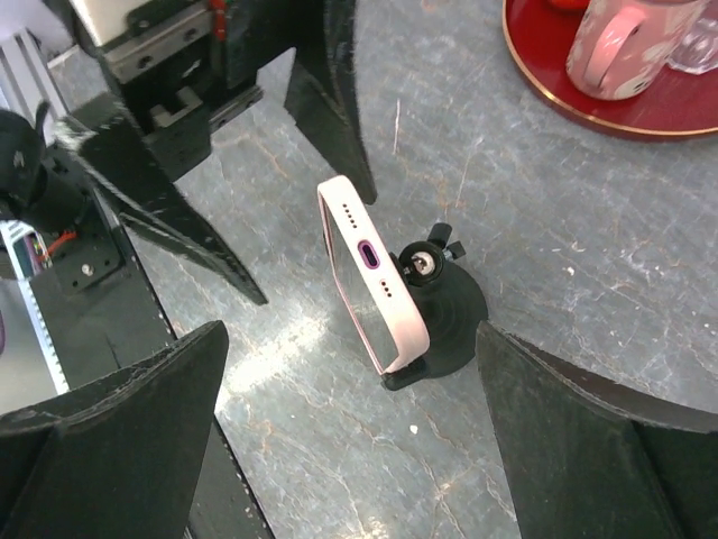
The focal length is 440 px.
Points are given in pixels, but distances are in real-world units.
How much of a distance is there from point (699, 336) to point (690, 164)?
167 millimetres

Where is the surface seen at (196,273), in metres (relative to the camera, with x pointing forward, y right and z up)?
(0.456, -0.167, -0.003)

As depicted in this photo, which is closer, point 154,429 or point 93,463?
point 93,463

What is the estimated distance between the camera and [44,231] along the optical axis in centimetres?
47.1

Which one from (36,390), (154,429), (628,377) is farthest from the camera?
(36,390)

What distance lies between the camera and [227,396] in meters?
0.413

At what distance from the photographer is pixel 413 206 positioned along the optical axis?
0.445 metres

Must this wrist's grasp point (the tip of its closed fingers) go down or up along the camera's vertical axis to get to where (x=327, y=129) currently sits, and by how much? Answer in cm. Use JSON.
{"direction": "up", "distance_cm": 9.7}

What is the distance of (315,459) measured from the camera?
0.386 metres

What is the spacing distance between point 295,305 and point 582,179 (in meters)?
0.308

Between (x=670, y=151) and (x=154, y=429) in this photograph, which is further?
(x=670, y=151)

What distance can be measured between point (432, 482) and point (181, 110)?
13.22 inches

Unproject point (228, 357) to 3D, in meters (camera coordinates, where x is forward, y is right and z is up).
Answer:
(0.425, -0.125, -0.085)

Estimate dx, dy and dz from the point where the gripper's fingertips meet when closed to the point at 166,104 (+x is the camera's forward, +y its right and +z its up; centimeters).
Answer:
(3.8, -8.0, 9.2)

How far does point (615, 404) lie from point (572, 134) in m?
0.435

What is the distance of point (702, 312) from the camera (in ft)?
1.236

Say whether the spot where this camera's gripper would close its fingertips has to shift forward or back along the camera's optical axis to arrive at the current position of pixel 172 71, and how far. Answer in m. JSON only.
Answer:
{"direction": "forward", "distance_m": 0.028}

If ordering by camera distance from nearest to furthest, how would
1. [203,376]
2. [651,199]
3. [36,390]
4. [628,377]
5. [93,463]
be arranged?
[93,463]
[203,376]
[628,377]
[651,199]
[36,390]

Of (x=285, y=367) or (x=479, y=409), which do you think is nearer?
(x=479, y=409)

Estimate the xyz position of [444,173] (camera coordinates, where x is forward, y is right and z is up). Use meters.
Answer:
(0.451, 0.090, 0.099)

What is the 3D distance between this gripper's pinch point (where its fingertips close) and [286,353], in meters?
0.283

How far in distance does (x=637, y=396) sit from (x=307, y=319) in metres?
0.356

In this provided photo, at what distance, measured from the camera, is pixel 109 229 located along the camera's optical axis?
1.580 ft

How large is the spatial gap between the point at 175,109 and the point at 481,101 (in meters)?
0.369

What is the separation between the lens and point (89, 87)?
559 millimetres

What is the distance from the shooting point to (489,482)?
0.362 meters

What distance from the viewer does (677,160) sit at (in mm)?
420
